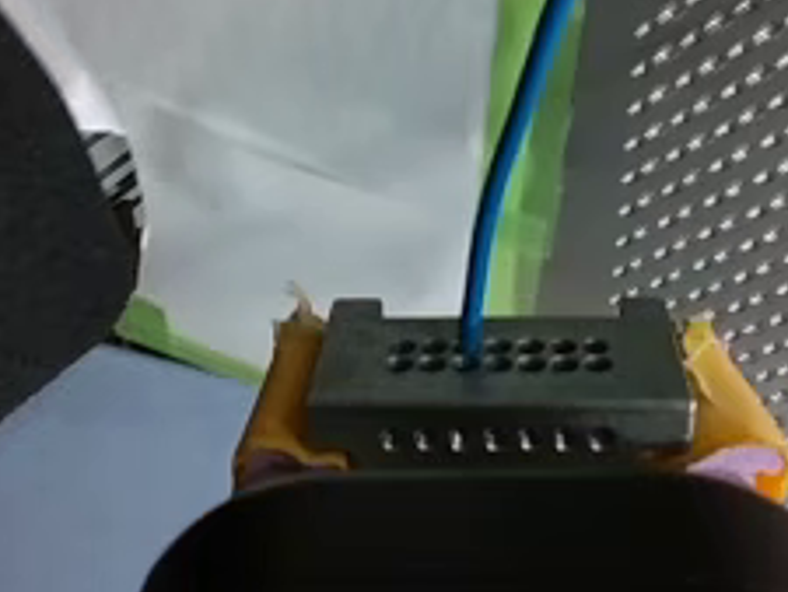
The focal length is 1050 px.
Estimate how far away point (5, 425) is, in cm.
85.7
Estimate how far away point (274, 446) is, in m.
0.122
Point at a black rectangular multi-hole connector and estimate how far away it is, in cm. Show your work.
Pixel: (572, 397)
Edge pixels: (312, 386), (687, 382)
Size in pixels = √((687 − 312)² + (386 − 382)²) = 375 px
True size ≈ 4.4 cm
Distance = focal length × true size / size in pixels = 1050 × 4.4 / 375 = 12.3 cm
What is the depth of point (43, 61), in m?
0.669
